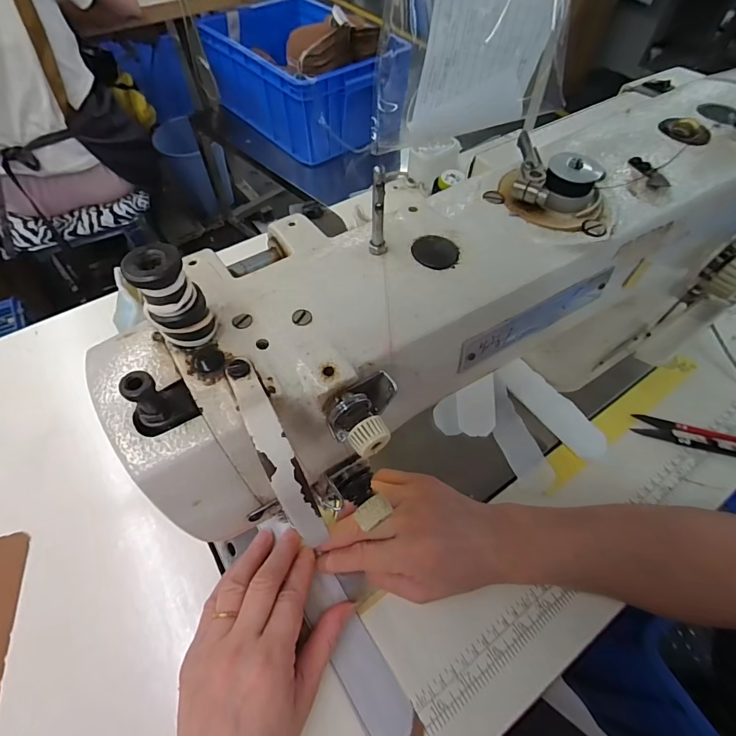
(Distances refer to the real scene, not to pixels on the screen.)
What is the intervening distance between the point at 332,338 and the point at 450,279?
60 mm

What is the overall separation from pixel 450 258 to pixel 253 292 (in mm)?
87

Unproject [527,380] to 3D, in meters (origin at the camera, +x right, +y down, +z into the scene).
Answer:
(0.155, 0.012, 0.390)

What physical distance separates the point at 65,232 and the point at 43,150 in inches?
7.48

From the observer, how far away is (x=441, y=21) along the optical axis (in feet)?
1.542

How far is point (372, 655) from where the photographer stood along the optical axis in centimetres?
28.3

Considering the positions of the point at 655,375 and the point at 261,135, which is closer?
the point at 655,375

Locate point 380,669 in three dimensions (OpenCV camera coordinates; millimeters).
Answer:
(9, 210, 279)

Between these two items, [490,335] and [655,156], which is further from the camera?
[655,156]

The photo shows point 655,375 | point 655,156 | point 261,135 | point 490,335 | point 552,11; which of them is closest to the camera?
point 490,335

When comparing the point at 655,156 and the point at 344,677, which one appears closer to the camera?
the point at 655,156

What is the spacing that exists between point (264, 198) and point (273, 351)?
190.1 centimetres

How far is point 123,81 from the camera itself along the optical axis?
1295mm

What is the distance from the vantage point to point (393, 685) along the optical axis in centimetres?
27.3

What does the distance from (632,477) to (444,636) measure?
0.705ft

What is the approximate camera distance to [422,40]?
48.1 centimetres

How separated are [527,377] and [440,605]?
0.217m

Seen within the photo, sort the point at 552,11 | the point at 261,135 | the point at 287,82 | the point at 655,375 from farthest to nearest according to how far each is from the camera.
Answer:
the point at 261,135 → the point at 287,82 → the point at 552,11 → the point at 655,375

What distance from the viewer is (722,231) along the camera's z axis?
0.295 meters

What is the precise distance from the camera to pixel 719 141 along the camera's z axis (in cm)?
24.1

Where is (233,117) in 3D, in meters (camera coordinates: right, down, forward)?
(-0.435, -0.809, 1.292)

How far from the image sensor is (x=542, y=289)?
0.189 meters

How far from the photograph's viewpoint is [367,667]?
0.915 ft
